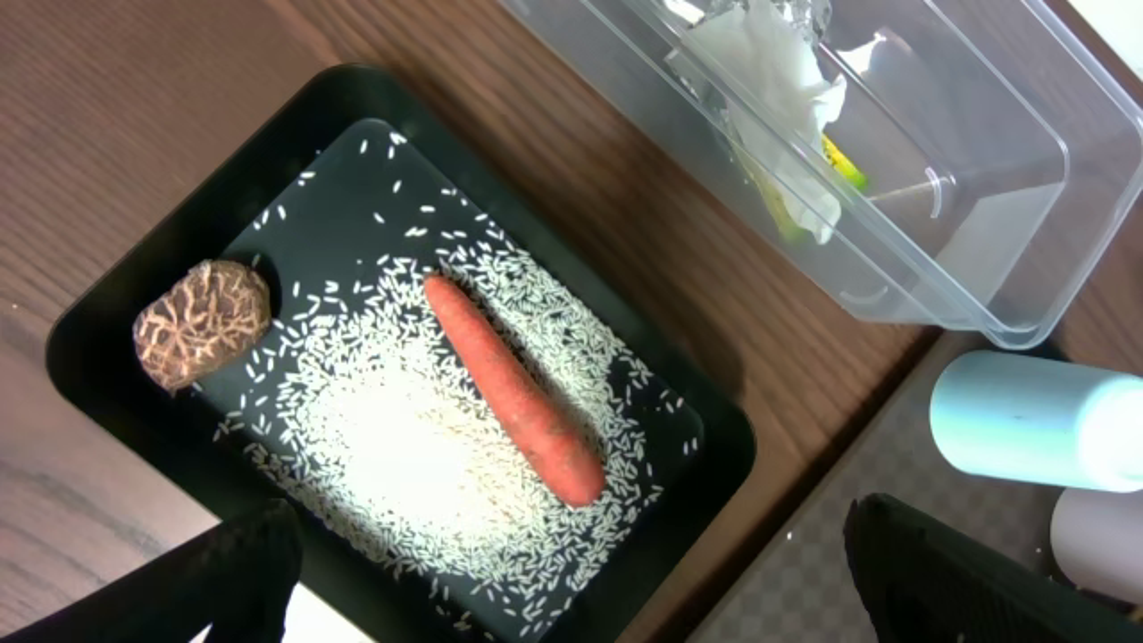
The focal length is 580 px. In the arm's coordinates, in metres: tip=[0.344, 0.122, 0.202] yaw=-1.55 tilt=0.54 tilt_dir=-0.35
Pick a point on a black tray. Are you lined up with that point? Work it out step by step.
Black tray: pixel (161, 425)
Spot straight below the gripper: (487, 407)
Offset right in the image ≈ -0.149 m
Offset up in the image ≈ -0.009 m
Image right, in the arm's axes = (cos(yaw), sin(yaw)) = (cos(-1.55), sin(-1.55)) = (0.021, -1.000)
Image up, in the arm's axes = (-sin(yaw), cos(yaw)) = (1.000, 0.021)
Move = offset right × image right + offset up × image up = -0.149 × (0.021, -1.000) + (-0.009) × (1.000, 0.021) = (-0.012, 0.149) m
Goal = tip + move = (0.344, 0.122) + (-0.012, 0.149) = (0.332, 0.271) m
Length of the move = √((-0.012)² + 0.149²) = 0.149 m
Lined up (within 0.02 m)? 0.149 ≥ 0.02, so no
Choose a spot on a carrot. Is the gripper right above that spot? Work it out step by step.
Carrot: pixel (545, 436)
Spot straight below the gripper: (487, 407)
Offset right in the image ≈ 0.027 m
Offset up in the image ≈ -0.013 m
Image right, in the arm's axes = (cos(yaw), sin(yaw)) = (cos(-1.55), sin(-1.55)) = (0.021, -1.000)
Image up, in the arm's axes = (-sin(yaw), cos(yaw)) = (1.000, 0.021)
Move = offset right × image right + offset up × image up = 0.027 × (0.021, -1.000) + (-0.013) × (1.000, 0.021) = (-0.012, -0.027) m
Goal = tip + move = (0.344, 0.122) + (-0.012, -0.027) = (0.332, 0.095) m
Length of the move = √((-0.012)² + (-0.027)²) = 0.030 m
Lined up (within 0.02 m)? 0.030 ≥ 0.02, so no
